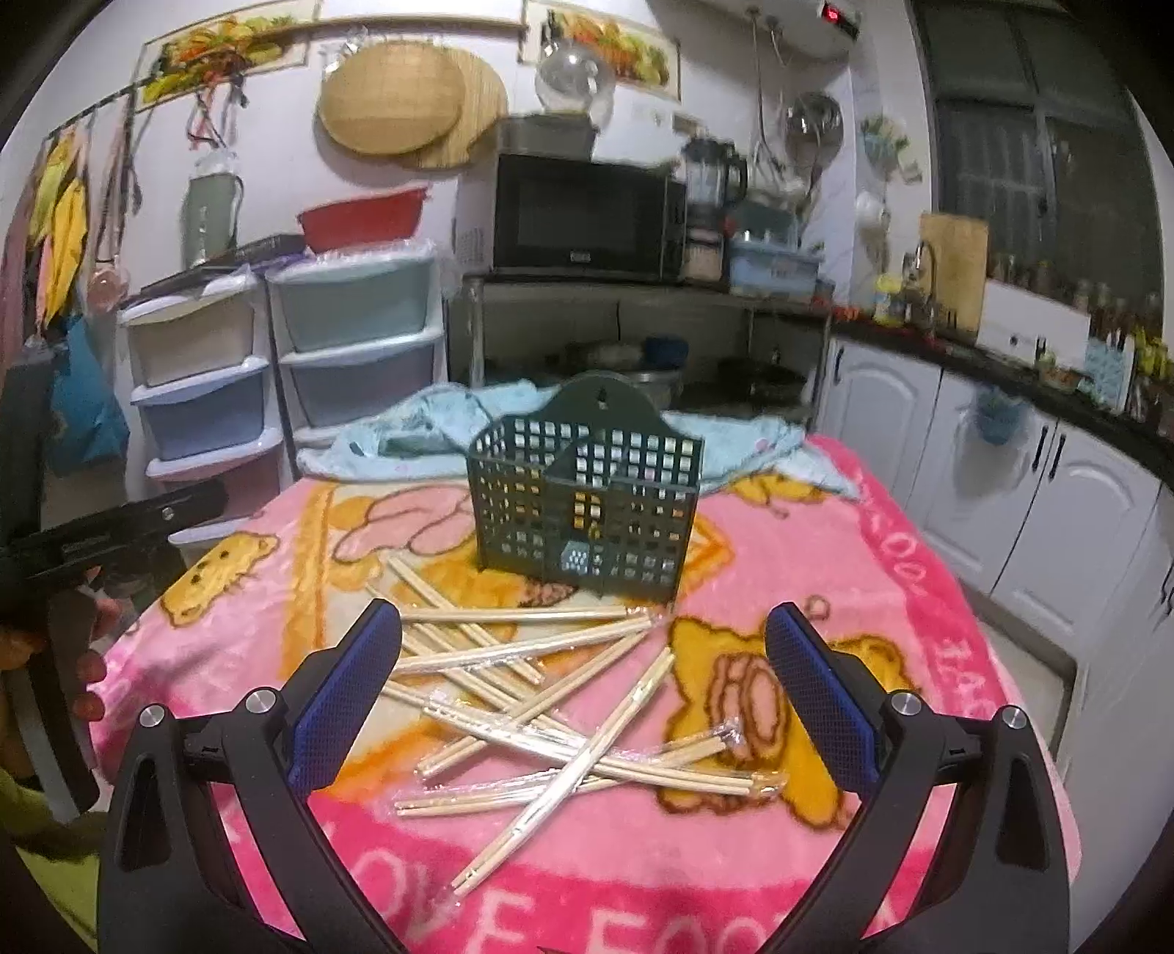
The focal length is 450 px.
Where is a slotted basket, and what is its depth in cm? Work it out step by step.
Position in the image: (585, 488)
Edge pixels: (468, 454), (696, 501)
Size in the image = sqrt((696 - 468)^2 + (501 - 454)^2) = 233 px
Physical size ≈ 17.2 cm
Distance from the camera = focal length * physical size / size in the image = 450 * 17.2 / 233 = 33.2 cm
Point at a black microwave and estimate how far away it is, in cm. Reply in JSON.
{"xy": [532, 216], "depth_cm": 76.9}
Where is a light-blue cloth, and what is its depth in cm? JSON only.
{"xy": [422, 439], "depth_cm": 57.3}
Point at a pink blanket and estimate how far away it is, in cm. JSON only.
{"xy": [629, 866], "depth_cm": 16.4}
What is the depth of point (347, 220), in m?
0.650
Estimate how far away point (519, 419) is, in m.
0.395
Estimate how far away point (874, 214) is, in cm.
124.9
